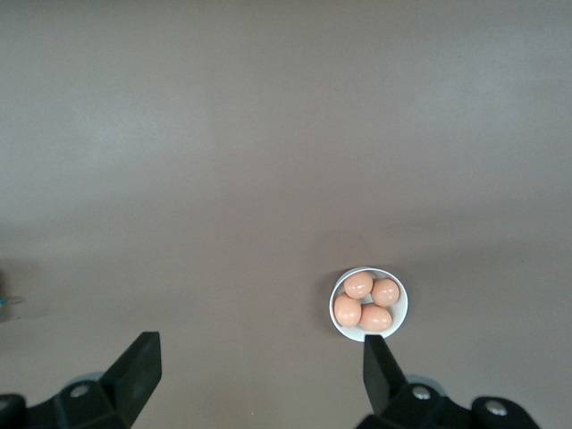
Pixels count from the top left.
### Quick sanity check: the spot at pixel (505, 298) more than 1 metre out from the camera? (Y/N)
N

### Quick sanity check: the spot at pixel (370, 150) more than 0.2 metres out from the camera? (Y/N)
Y

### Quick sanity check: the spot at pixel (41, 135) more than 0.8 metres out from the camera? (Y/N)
N

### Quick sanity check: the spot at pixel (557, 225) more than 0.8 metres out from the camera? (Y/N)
N

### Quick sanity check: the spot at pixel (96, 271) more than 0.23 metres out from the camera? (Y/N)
Y

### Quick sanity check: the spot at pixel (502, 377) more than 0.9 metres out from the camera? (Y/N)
N

